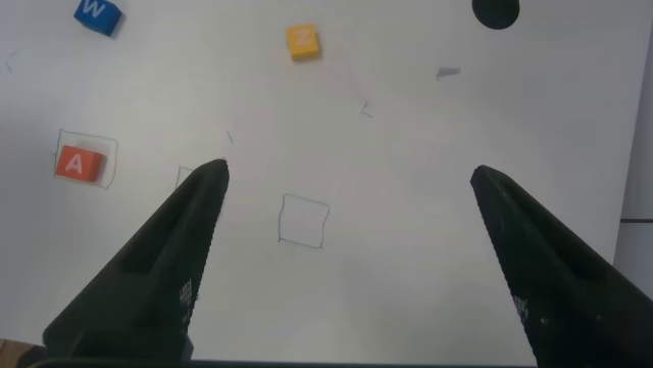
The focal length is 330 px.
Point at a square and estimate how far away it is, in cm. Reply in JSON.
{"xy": [304, 213], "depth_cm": 35.0}
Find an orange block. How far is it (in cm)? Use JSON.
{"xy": [80, 162], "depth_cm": 31.5}
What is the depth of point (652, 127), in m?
0.386
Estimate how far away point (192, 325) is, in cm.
33.1
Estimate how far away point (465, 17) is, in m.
0.381
